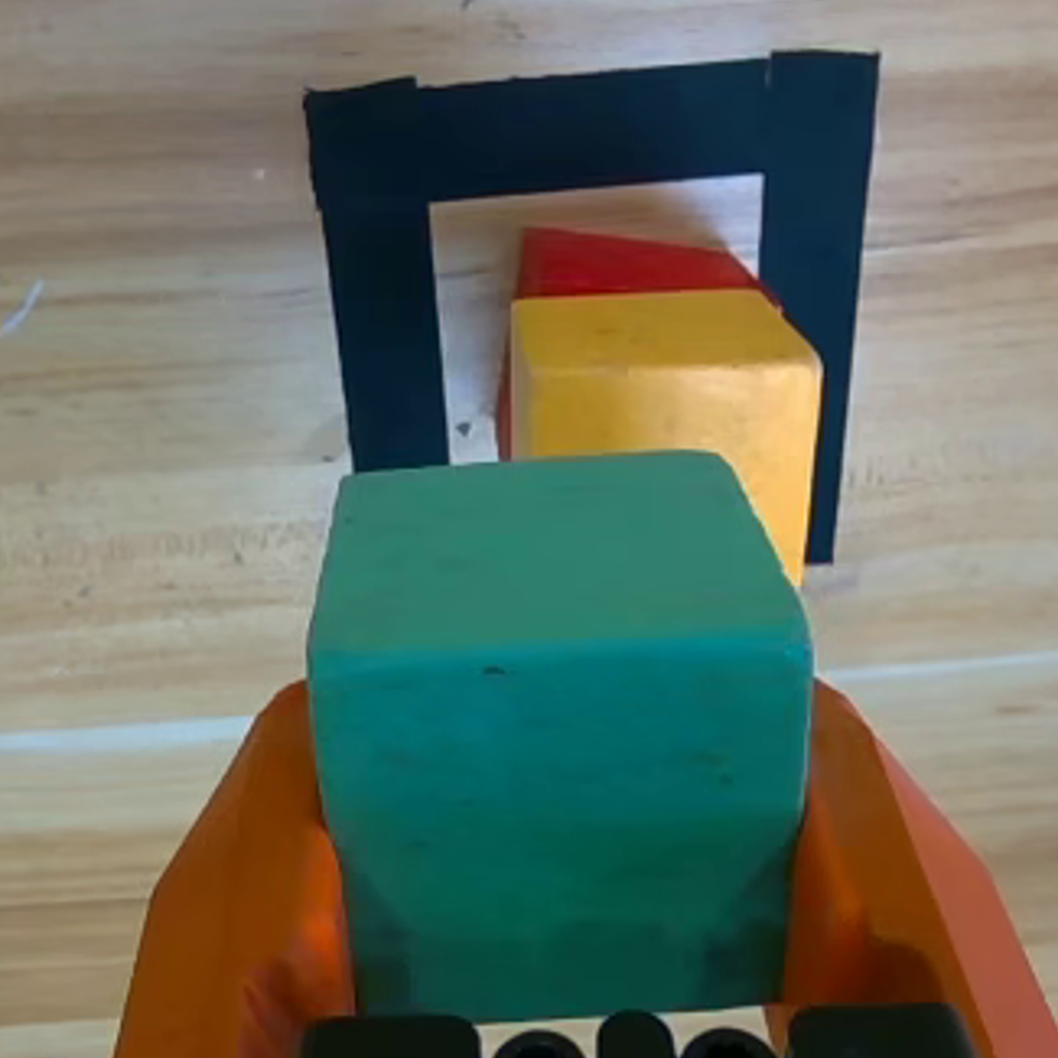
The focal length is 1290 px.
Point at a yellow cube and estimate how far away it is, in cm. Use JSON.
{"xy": [649, 369], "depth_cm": 17.2}
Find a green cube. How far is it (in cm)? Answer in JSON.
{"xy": [561, 646], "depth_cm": 10.5}
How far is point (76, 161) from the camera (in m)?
0.230
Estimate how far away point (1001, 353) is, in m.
0.255
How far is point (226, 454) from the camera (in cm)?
25.9
